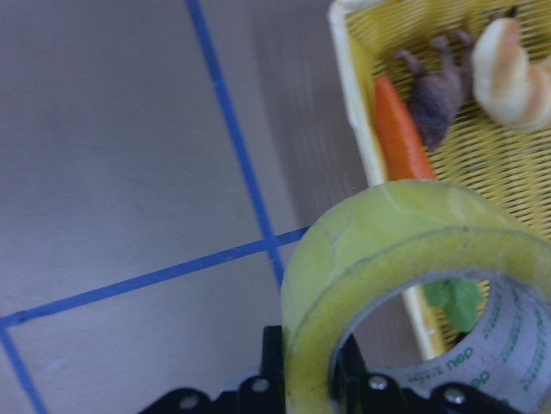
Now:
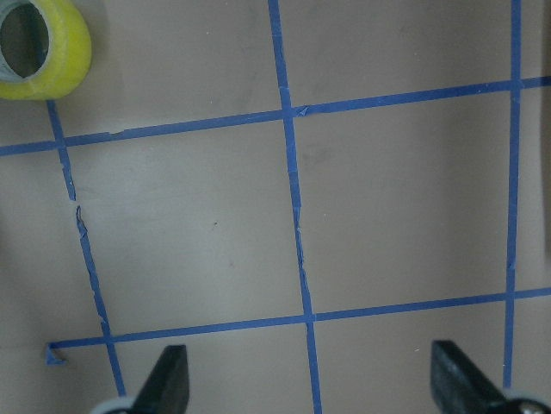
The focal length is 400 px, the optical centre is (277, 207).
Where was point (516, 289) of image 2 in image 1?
out of view
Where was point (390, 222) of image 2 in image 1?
out of view
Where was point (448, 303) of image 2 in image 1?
out of view
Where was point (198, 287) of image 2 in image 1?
out of view
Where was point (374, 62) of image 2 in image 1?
[90, 249]
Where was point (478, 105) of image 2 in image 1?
[232, 273]
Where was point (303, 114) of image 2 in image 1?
[18, 322]
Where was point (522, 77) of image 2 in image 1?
[276, 234]
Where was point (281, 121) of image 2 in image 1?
out of view
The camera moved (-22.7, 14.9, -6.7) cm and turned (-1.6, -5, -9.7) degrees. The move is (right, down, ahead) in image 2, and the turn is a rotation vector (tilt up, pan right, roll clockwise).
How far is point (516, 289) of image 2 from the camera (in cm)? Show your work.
Match in image 1: out of view, so can't triangulate
Estimated depth: about 47.1 cm
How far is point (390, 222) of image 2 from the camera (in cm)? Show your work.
Match in image 1: out of view, so can't triangulate
Estimated depth: about 45.1 cm
